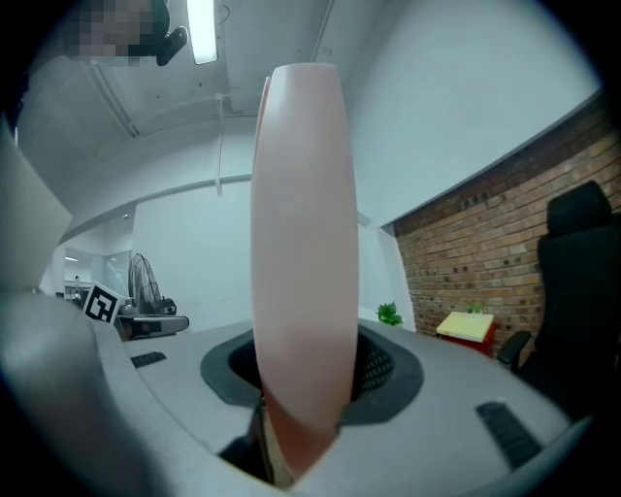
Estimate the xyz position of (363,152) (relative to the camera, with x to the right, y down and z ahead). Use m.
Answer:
(0.512, -0.928, 1.267)

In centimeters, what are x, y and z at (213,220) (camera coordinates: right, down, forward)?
(-84.2, -22.0, 111.7)

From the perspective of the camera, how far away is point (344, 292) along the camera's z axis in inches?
2.79

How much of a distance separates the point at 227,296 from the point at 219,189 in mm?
944

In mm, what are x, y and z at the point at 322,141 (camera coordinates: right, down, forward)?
(7, -63, 77)

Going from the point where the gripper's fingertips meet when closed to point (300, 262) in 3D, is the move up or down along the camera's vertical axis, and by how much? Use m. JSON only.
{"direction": "up", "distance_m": 0.045}

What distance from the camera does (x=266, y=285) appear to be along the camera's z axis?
66 millimetres

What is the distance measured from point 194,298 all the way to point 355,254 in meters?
1.364

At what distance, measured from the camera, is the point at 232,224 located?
1.153 meters

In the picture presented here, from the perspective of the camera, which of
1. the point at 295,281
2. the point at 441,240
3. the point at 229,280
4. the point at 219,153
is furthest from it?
the point at 219,153

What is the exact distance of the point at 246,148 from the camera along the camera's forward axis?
4.188 feet

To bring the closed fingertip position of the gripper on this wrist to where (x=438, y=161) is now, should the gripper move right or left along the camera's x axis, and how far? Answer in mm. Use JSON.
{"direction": "right", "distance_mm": 783}

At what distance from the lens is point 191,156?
1.119 m

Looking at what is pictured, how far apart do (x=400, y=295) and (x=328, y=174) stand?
57.13 inches

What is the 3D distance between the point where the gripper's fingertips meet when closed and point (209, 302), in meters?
1.248

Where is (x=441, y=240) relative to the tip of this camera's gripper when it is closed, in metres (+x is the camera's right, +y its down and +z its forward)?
(0.930, -0.097, 0.742)

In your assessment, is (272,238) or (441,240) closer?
(272,238)

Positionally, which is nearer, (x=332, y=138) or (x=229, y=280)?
(x=332, y=138)

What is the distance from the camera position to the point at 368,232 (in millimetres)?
1383

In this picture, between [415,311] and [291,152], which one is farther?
[415,311]

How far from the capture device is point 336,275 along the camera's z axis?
7.1 centimetres

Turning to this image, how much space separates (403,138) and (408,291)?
4.244ft

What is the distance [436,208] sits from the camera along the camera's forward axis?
33.29 inches

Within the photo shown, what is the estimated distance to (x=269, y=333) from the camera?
0.065 meters

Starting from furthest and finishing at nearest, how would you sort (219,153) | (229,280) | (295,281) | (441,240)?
1. (219,153)
2. (229,280)
3. (441,240)
4. (295,281)

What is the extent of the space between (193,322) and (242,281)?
1.779 feet

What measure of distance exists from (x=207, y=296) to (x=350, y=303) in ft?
4.265
